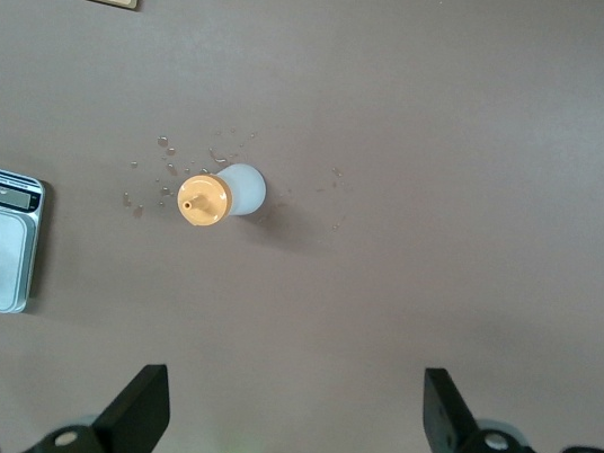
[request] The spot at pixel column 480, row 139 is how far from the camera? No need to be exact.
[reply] 57 centimeters
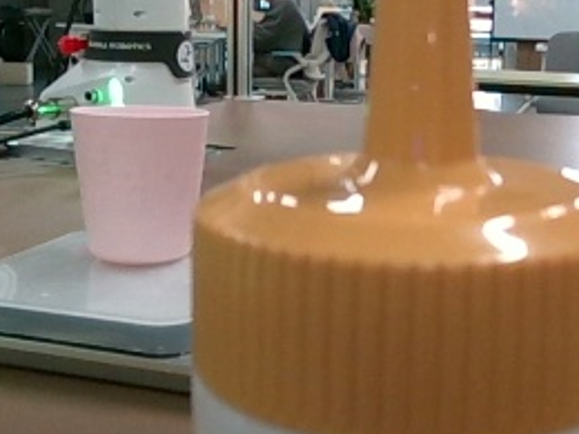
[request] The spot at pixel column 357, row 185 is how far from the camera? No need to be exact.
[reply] 9 centimeters
